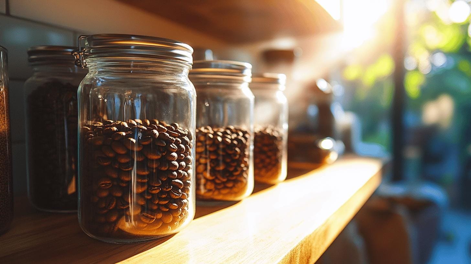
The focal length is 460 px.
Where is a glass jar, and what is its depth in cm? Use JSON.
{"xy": [135, 137], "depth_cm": 36.9}
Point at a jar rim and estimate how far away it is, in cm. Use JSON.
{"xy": [135, 47], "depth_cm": 35.9}
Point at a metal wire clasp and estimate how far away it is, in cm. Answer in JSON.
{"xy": [80, 52], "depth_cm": 39.2}
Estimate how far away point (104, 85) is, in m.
0.39
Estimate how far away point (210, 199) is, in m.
0.49
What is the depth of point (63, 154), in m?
0.44
